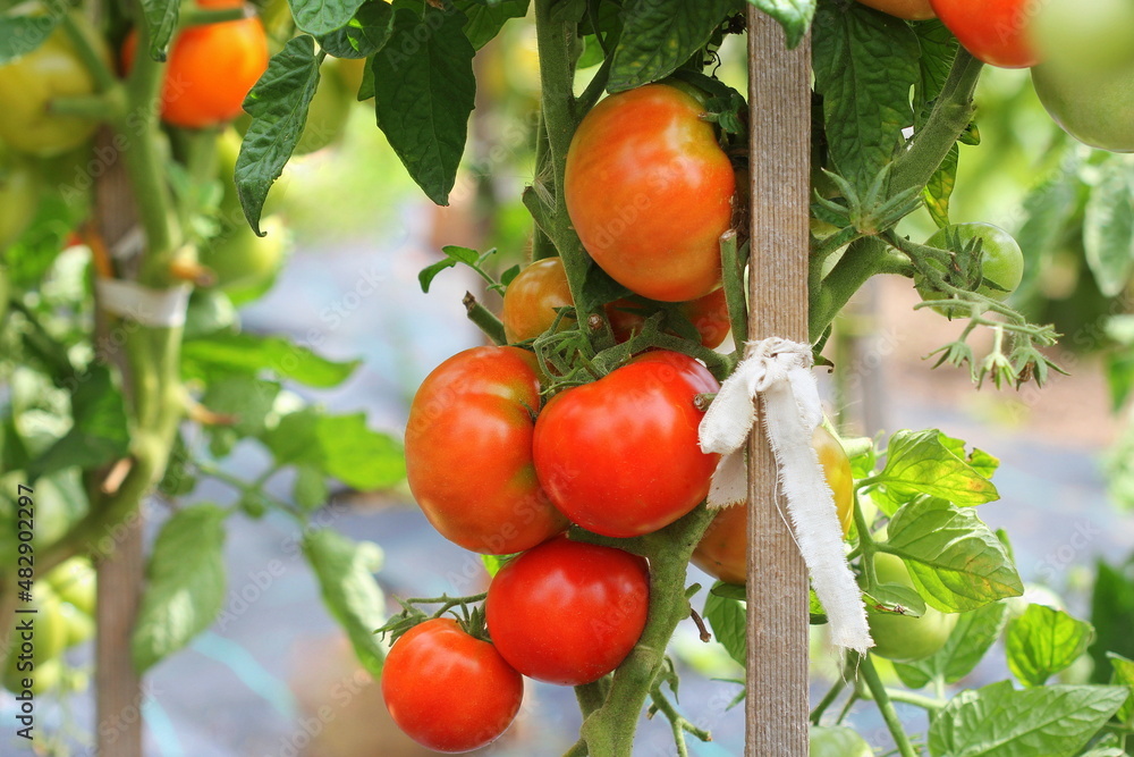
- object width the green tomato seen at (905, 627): 0.053 m.
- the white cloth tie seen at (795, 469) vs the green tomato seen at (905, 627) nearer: The white cloth tie.
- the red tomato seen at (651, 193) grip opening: 0.081 m.
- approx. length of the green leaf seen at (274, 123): 0.091 m.
